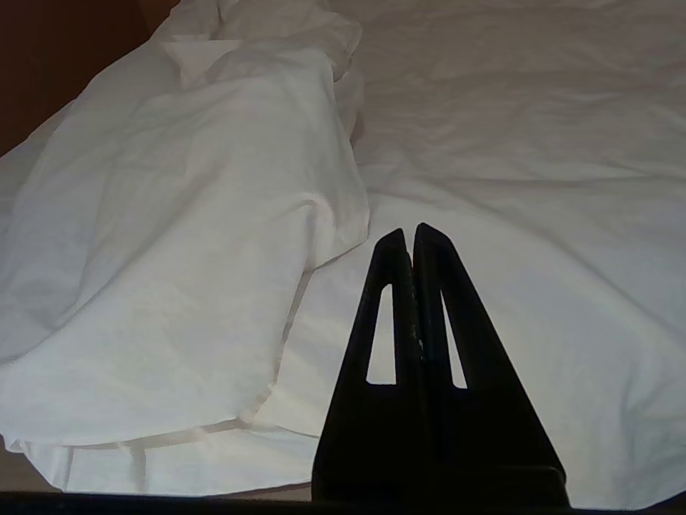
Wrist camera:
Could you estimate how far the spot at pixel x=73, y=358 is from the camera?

35.6 cm

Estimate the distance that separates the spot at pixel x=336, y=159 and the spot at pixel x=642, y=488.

39.5 cm

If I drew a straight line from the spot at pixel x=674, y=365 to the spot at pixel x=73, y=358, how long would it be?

46.2 cm

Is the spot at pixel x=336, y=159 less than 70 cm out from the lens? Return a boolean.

true

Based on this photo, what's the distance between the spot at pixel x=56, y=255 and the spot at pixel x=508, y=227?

38.8 cm

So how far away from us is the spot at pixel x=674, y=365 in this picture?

34.4 cm

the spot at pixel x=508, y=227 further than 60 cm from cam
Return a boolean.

false

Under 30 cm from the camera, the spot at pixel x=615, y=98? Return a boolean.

false

